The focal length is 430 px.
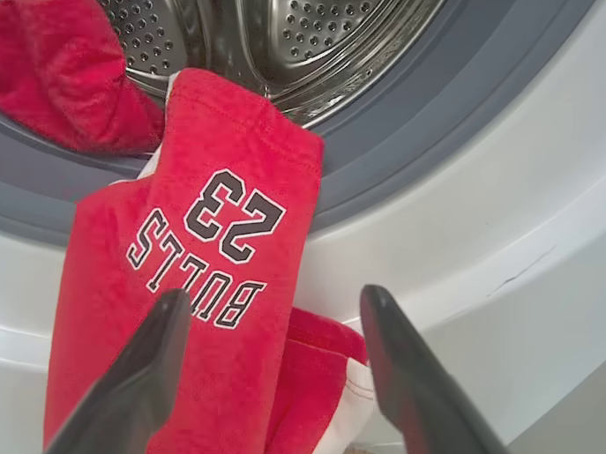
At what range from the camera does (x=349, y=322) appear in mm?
259

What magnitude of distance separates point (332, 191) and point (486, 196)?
71mm

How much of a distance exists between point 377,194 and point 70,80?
0.592ft

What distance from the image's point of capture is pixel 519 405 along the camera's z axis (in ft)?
0.984

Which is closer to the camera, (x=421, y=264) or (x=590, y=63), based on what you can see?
(x=590, y=63)

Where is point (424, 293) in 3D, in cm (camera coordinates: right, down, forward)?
(6.8, 3.8, 24.5)

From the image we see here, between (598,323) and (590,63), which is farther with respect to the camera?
(598,323)

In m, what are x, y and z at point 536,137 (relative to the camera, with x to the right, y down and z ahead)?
(0.098, -0.038, 0.191)

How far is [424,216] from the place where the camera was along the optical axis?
22.0 cm

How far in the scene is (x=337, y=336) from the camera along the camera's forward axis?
9.66 inches

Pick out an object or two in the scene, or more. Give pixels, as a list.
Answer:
- steel drum (327, 2)
- jersey (204, 273)

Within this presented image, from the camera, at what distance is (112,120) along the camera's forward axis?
25.3 centimetres

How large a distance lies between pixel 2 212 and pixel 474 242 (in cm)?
24.6

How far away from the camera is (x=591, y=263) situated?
216mm

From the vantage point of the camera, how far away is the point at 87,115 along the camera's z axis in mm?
244

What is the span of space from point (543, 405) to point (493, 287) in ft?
0.443

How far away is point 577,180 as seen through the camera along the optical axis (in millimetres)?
201
